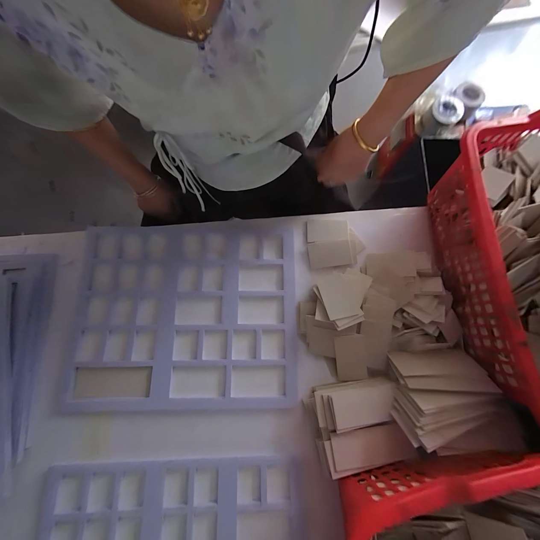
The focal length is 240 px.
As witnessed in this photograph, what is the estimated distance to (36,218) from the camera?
1.141 m

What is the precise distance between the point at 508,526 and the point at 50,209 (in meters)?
1.792

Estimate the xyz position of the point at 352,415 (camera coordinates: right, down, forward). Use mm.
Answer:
(136, 239, 391)

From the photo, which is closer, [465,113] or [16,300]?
[16,300]

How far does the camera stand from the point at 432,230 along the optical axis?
50.7 centimetres

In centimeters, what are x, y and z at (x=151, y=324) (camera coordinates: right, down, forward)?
(-22.8, 10.5, 45.9)

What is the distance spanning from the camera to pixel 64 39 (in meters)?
0.192

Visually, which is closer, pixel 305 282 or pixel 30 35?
pixel 30 35

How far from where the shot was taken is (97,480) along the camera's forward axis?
0.407 metres

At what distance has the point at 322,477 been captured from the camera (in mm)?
406

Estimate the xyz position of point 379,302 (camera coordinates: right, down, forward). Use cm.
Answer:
(20.6, 6.1, 44.8)

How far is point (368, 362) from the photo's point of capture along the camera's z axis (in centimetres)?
44.5

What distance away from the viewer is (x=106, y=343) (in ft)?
1.456

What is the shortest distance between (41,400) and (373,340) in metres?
0.598

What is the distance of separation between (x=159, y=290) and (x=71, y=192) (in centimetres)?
130.7

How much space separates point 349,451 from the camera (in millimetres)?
385

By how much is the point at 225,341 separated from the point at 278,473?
242 millimetres

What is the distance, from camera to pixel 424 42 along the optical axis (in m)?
0.303

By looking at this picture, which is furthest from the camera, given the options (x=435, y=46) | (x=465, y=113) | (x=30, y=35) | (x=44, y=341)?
(x=465, y=113)

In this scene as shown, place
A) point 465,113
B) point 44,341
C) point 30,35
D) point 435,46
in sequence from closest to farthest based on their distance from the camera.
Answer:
point 30,35 < point 435,46 < point 44,341 < point 465,113

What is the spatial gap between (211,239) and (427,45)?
0.439 metres

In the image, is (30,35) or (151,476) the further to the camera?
(151,476)

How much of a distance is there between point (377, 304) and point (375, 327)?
4.1 cm
